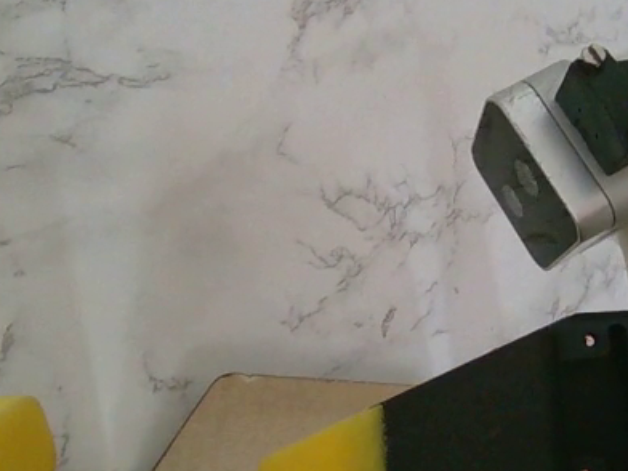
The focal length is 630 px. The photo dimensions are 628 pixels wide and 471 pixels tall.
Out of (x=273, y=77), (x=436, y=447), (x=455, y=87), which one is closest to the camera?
(x=436, y=447)

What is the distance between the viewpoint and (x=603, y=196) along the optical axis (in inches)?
5.32

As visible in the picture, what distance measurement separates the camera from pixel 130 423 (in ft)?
0.66

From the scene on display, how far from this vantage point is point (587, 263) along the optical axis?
379mm

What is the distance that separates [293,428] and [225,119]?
120 mm

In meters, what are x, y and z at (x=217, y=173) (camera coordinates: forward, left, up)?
(0.236, 0.036, 0.023)

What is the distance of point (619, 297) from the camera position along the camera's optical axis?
0.40m

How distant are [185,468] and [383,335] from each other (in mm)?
101

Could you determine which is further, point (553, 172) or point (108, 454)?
point (108, 454)

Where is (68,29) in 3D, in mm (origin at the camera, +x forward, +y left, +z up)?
(212, 81, 68)

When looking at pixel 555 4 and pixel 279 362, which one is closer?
pixel 279 362

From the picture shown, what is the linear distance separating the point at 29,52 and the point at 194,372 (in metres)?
0.12

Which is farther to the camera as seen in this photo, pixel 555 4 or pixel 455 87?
pixel 555 4

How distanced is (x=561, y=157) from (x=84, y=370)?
0.496ft

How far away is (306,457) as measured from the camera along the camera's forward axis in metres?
0.13

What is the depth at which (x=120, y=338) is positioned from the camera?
20.5cm

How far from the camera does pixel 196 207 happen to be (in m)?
0.23

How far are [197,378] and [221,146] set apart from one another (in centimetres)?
8.5

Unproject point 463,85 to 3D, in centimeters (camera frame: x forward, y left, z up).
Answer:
(33.4, -8.1, 8.1)

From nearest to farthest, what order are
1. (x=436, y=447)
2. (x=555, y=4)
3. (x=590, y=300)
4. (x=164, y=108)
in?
(x=436, y=447) → (x=164, y=108) → (x=590, y=300) → (x=555, y=4)

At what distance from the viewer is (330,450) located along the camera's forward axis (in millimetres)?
121

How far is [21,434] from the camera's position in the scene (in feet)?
0.30

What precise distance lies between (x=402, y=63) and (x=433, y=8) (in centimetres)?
4.6
